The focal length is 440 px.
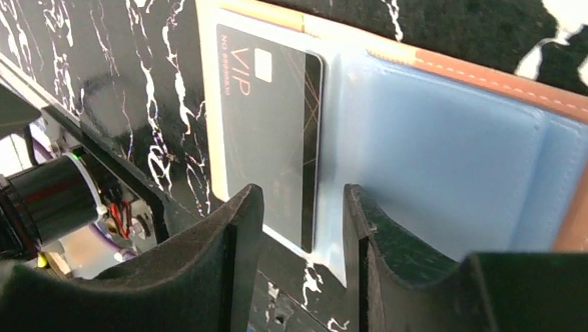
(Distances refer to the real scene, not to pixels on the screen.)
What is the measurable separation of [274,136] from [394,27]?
6.8 cm

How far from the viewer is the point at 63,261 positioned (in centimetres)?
71.8

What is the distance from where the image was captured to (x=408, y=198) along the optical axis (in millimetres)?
135

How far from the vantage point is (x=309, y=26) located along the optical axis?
0.466 ft

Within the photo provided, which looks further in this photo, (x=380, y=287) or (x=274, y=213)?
(x=274, y=213)

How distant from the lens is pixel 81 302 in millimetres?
46

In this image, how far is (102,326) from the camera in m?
0.05

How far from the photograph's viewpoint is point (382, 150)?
0.14 m

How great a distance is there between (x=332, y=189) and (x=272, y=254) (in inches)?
3.22

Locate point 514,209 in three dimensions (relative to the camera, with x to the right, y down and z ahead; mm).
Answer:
(58, 11, 110)

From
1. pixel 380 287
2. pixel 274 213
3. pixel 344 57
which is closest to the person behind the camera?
pixel 380 287

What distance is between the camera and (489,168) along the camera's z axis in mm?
111

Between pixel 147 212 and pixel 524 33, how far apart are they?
11.29 inches

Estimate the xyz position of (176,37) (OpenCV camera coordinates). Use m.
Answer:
(-0.056, -0.062, 0.208)

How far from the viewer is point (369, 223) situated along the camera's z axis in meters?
0.10

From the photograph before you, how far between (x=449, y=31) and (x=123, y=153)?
10.72 inches

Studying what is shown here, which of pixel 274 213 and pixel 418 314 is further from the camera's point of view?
pixel 274 213

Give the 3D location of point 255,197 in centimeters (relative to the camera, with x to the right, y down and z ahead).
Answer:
(-1.2, 1.0, 14.6)

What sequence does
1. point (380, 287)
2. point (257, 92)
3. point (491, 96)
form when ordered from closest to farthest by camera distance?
point (380, 287) < point (491, 96) < point (257, 92)

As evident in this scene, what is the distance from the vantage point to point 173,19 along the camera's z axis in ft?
0.67

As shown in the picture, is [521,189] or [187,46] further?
[187,46]

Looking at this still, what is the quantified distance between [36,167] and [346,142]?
0.988ft

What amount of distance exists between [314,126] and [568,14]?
3.37 inches
